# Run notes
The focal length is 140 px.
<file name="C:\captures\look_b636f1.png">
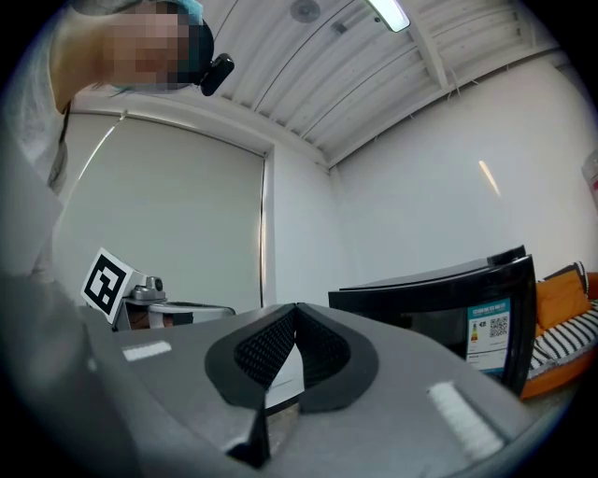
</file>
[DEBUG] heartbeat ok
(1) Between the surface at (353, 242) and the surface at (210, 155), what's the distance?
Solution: About 209 centimetres
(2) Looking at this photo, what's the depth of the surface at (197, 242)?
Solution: About 108 centimetres
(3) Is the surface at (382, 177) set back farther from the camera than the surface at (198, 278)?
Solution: Yes
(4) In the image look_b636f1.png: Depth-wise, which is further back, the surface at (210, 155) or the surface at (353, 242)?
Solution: The surface at (353, 242)
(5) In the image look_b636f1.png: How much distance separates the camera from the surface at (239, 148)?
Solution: About 164 centimetres
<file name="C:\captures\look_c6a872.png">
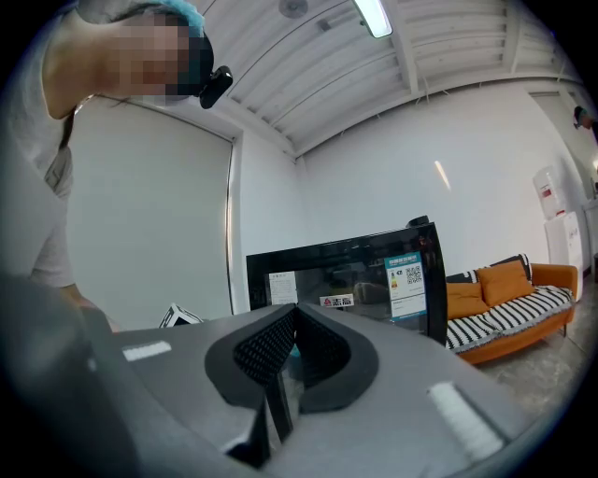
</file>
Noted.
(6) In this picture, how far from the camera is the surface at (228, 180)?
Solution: About 154 centimetres
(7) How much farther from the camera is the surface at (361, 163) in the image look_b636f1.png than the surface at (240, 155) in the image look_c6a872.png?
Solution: 47 centimetres
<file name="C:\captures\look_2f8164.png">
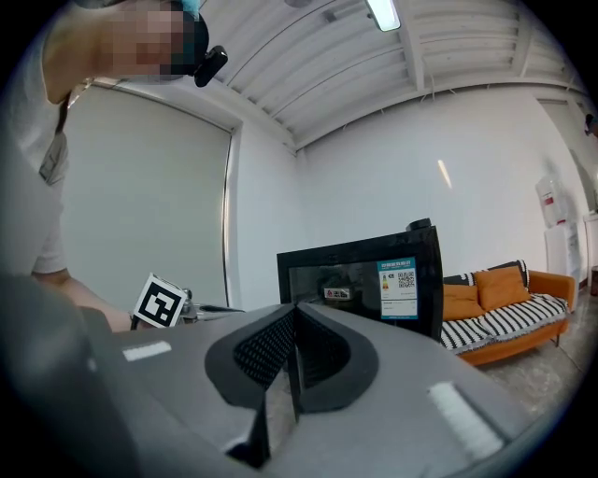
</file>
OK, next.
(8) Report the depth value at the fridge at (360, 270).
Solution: About 29 centimetres
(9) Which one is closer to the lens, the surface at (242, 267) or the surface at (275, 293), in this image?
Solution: The surface at (242, 267)
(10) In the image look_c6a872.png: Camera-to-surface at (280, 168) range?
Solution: About 200 centimetres
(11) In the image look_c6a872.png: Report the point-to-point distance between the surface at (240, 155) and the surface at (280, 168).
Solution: About 67 centimetres
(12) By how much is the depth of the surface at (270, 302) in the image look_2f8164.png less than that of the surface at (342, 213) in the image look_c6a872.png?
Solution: 55 centimetres
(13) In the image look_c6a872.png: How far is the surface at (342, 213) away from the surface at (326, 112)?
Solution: About 164 centimetres
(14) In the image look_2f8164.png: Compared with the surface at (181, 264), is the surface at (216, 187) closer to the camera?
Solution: No
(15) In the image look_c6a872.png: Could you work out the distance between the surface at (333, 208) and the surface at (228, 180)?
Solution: About 143 centimetres
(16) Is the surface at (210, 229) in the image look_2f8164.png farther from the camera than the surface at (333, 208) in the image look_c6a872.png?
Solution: No
